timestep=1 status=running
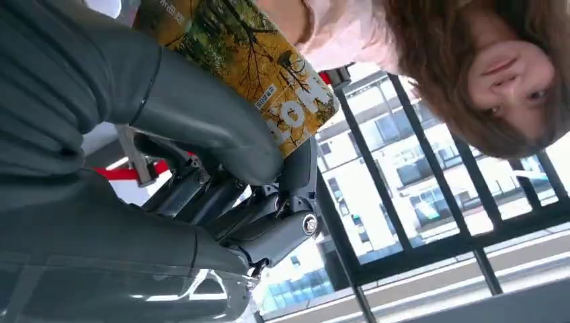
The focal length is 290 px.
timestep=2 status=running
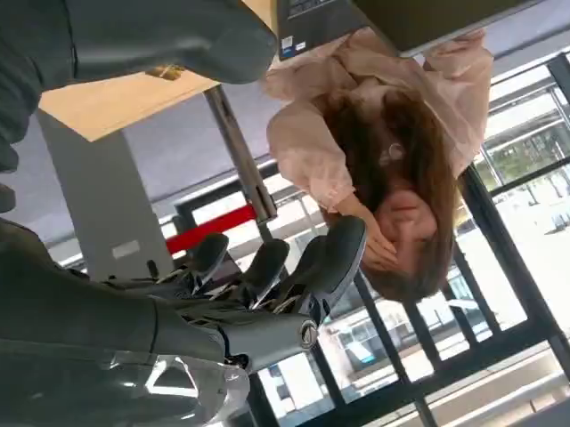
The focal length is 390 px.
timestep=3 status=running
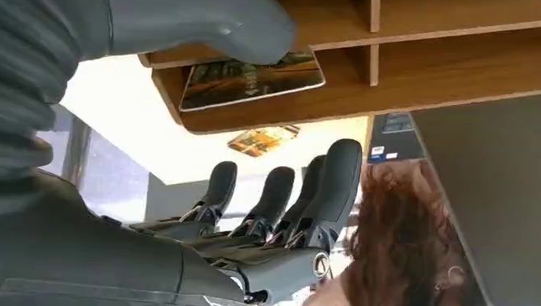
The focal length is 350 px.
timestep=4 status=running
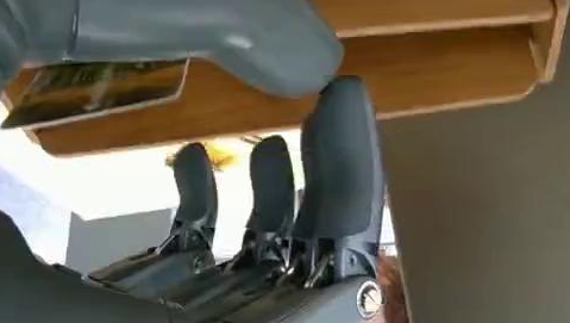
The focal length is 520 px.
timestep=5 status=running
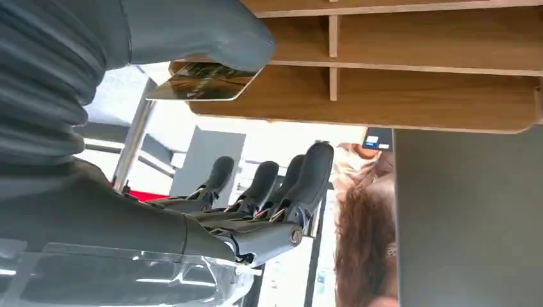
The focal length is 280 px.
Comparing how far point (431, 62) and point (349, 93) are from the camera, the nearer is point (431, 62).
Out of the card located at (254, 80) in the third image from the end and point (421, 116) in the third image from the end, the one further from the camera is point (421, 116) in the third image from the end.
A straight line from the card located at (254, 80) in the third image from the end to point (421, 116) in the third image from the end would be 0.5 feet long.
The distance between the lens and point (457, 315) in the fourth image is 0.6 feet.
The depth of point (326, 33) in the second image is 2.0 feet.
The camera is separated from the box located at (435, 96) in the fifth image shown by 0.5 feet.
